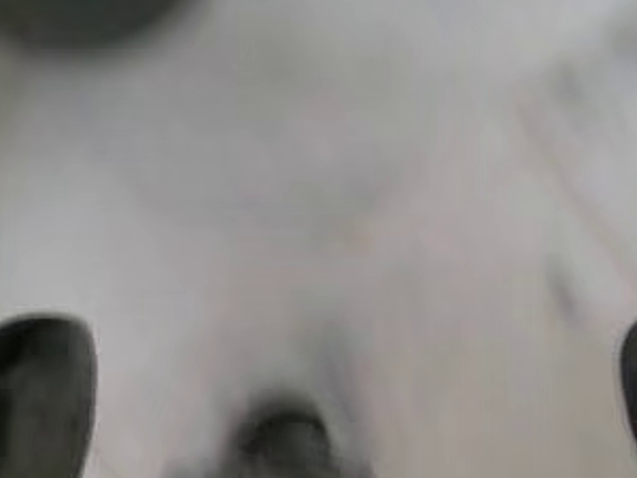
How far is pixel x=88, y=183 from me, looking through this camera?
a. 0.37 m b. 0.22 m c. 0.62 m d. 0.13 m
c.
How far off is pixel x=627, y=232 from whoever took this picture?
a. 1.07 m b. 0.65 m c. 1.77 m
b.
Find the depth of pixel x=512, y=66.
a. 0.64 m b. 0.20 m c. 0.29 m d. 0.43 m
a.
